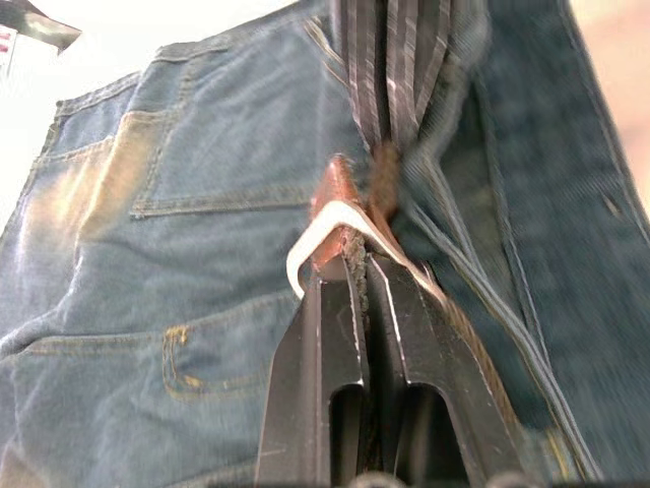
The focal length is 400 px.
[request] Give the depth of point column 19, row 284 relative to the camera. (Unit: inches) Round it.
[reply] About 13 inches from the camera.
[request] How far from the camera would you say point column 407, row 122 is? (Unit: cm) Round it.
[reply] About 11 centimetres.
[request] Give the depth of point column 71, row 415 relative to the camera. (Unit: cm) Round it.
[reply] It's about 23 centimetres away.
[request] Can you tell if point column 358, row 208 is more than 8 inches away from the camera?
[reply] no
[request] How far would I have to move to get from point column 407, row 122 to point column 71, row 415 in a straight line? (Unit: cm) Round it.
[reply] Straight line: 24 centimetres.
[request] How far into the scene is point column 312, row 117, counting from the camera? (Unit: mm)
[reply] I'd estimate 233 millimetres.
